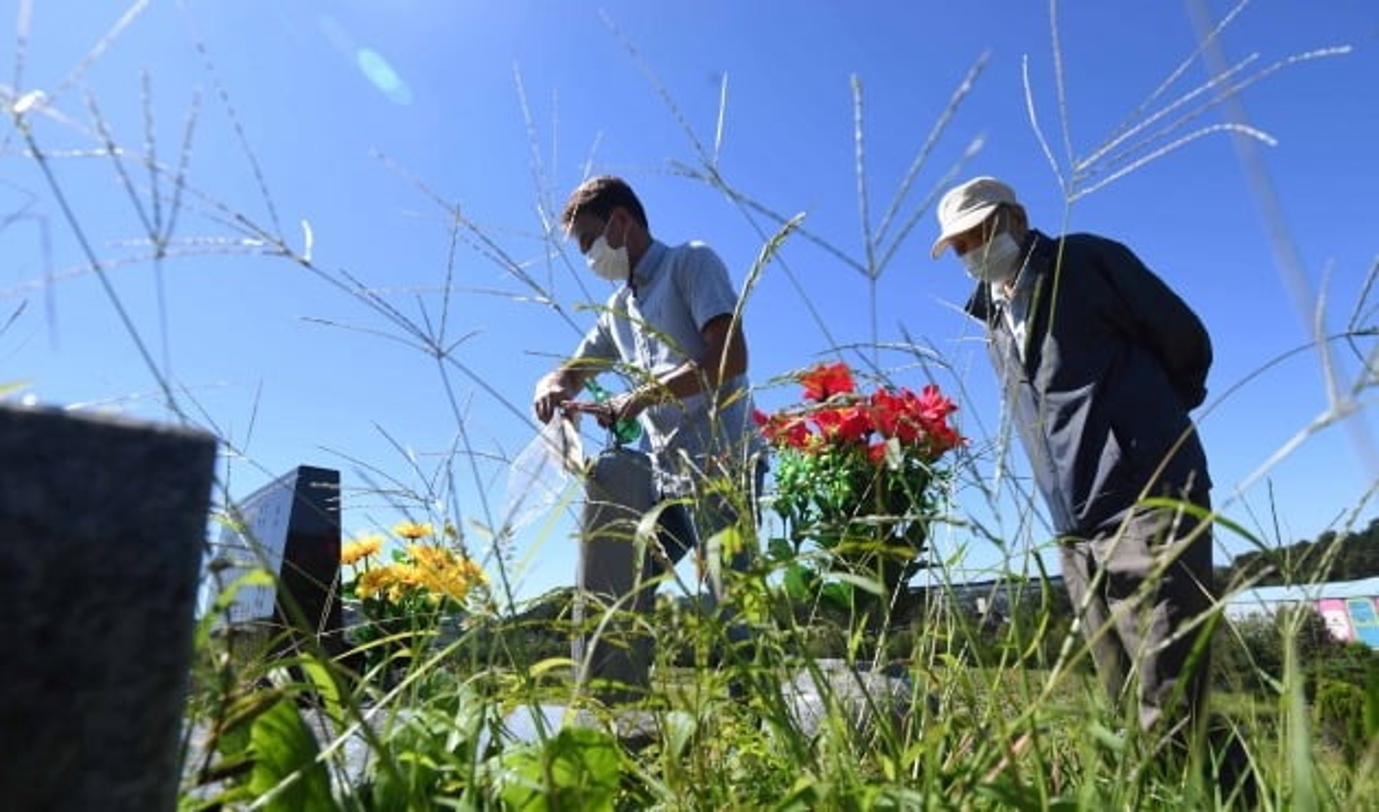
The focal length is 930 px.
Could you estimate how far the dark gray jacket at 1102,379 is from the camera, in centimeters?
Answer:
234.3 cm.
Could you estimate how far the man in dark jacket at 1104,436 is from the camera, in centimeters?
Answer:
232.8 cm.
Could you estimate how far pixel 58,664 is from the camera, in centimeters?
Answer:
67.5 cm.
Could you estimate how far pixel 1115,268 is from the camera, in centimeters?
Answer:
237.3 cm.
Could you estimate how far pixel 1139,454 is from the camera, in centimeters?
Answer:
224.1 cm.
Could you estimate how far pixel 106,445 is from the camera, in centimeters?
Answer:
69.8 cm.
